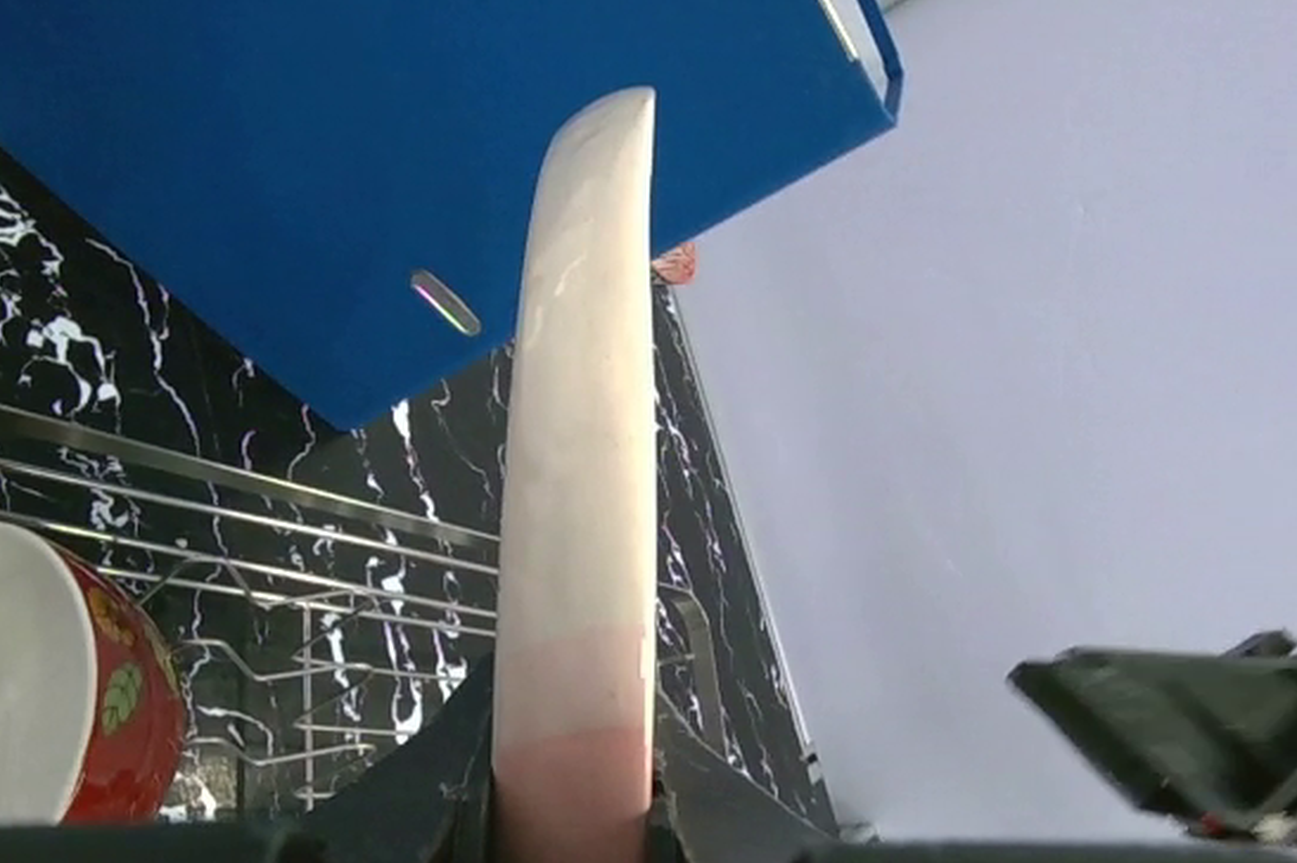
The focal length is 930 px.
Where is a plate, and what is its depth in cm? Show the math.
Pixel: (577, 499)
Endpoints: (499, 598), (655, 603)
Size in the image = √((655 - 499)² + (603 - 598)²) = 156 px
Real size ≈ 1.6 cm
Distance = focal length · real size / size in the image = 930 · 1.6 / 156 = 9.5 cm
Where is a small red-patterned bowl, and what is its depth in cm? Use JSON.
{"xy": [1, 676], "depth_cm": 24.0}
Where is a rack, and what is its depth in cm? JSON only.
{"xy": [321, 570], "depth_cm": 47.1}
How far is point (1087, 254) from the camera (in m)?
0.747
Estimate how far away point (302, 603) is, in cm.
45.4
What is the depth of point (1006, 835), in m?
0.823
